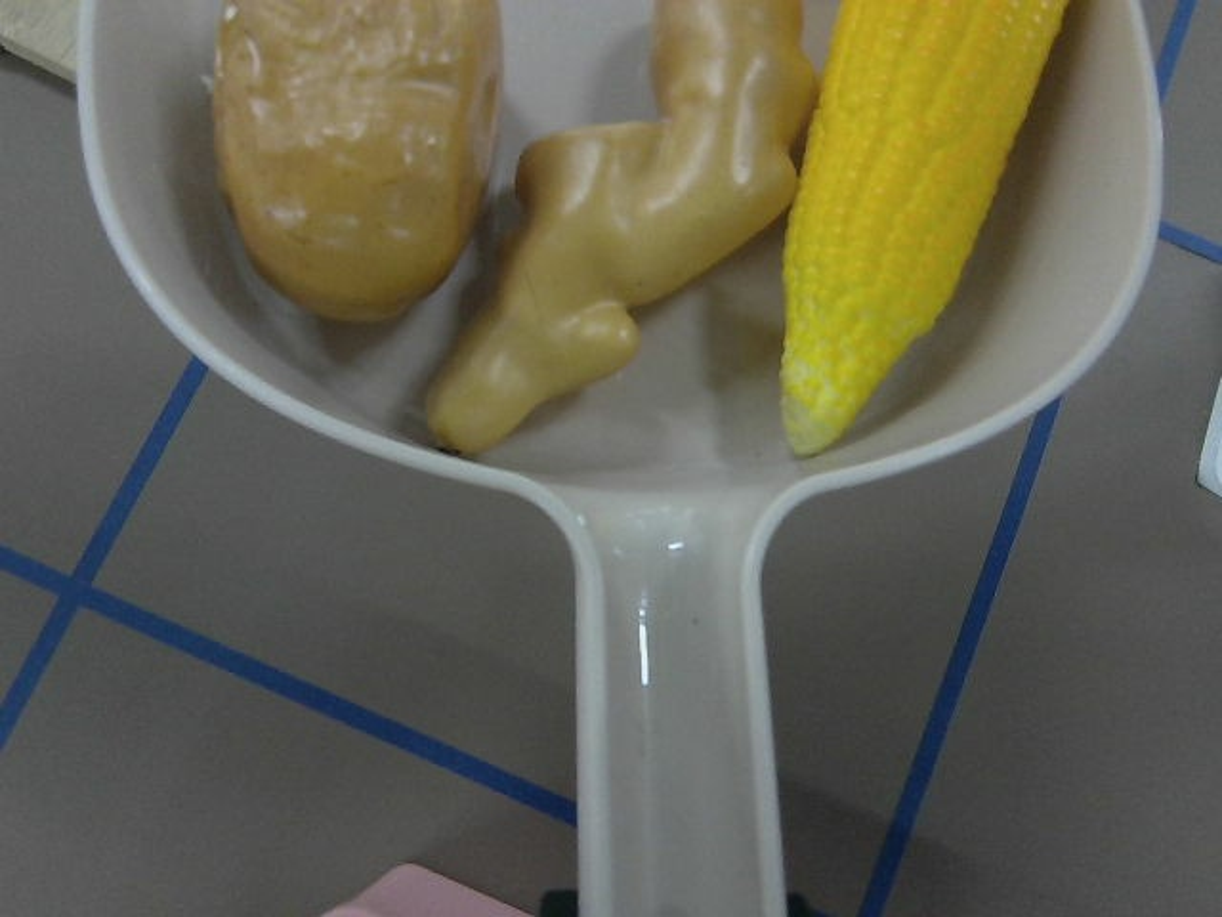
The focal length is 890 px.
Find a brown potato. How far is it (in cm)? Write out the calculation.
Pixel: (354, 106)
Endpoints: (218, 160), (489, 160)
Size in pixels = 489 − 218 = 271 px
Real size ≈ 4.9 cm
Depth = focal length × real size ÷ size in pixels = 890 × 4.9 ÷ 271 = 16.1 cm
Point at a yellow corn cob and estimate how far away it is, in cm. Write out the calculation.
Pixel: (930, 81)
Endpoints: (800, 176), (973, 243)
Size in pixels = √((973 − 800)² + (243 − 176)²) = 186 px
Real size ≈ 3.7 cm
Depth = focal length × real size ÷ size in pixels = 890 × 3.7 ÷ 186 = 17.7 cm
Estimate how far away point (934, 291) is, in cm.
17.6
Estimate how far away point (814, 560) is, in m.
0.436
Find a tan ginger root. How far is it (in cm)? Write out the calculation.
Pixel: (634, 205)
Endpoints: (533, 144), (689, 282)
Size in pixels = √((689 − 533)² + (282 − 144)²) = 208 px
Real size ≈ 4.2 cm
Depth = focal length × real size ÷ size in pixels = 890 × 4.2 ÷ 208 = 18.0 cm
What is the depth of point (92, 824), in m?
0.398
